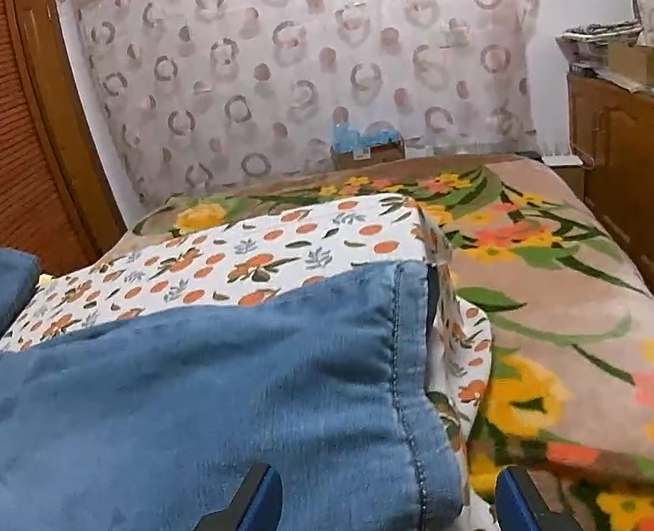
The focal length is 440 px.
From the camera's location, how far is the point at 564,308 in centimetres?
65.5

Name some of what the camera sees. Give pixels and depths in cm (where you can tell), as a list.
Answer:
- leg hems (414, 419): 16.7 cm
- pants (165, 419)
- floral blanket (606, 390): 48.8 cm

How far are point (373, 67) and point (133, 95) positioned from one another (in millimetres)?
1222

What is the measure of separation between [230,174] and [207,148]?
18.4 cm

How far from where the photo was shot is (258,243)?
46.2 cm

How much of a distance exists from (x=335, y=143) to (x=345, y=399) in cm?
197.3

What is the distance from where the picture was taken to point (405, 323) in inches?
8.19

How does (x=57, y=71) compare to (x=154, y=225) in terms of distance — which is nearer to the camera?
(x=154, y=225)

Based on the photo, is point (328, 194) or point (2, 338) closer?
point (2, 338)

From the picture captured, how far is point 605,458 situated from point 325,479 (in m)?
0.400

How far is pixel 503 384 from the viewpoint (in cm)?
53.9

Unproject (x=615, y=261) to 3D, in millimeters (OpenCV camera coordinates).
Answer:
(556, -35, 760)

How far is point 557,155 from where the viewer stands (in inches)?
76.81

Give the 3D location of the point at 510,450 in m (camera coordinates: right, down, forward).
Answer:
(0.204, 0.201, 0.444)

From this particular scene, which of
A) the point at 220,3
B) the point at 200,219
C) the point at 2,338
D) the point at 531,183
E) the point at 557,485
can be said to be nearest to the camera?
the point at 557,485

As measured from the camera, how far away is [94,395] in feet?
0.753

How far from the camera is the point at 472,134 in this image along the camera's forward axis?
1.978m

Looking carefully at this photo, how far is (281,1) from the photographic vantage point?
1.846 meters
